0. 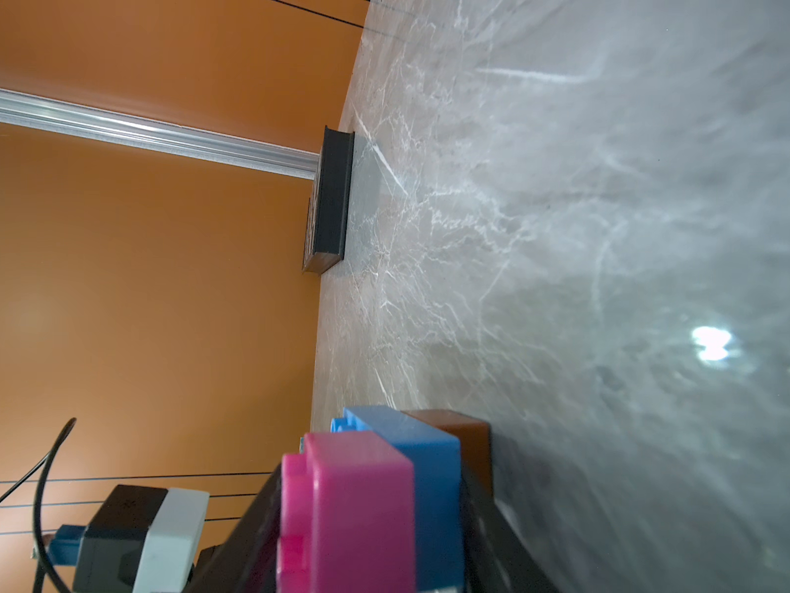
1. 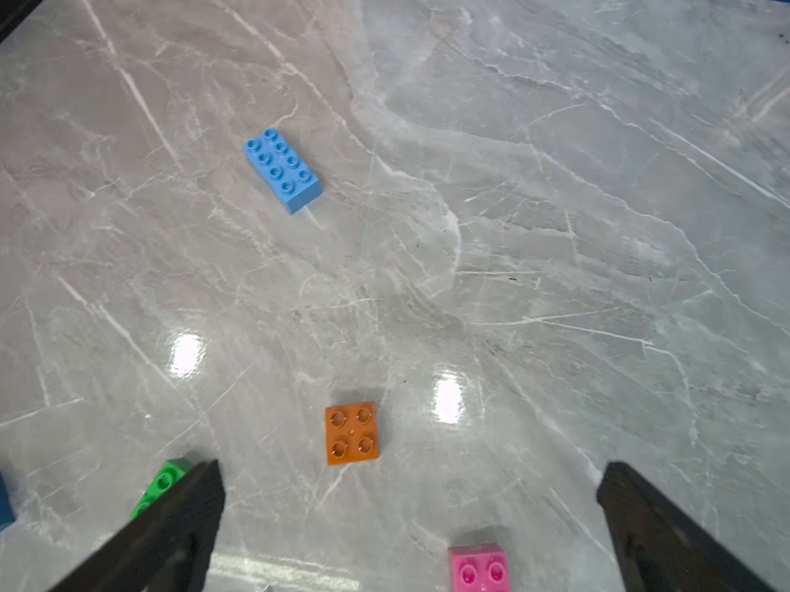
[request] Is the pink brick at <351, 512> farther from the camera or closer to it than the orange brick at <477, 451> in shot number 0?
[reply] closer
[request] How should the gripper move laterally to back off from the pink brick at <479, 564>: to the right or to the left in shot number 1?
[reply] left
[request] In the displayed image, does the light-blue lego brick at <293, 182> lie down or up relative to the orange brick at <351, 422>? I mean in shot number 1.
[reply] up
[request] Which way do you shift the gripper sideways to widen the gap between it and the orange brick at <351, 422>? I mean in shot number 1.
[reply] right
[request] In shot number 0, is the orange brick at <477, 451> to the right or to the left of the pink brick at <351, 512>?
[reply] right
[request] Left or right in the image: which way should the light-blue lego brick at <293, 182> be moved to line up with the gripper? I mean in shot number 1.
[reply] right
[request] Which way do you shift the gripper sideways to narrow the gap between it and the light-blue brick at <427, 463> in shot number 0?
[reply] right
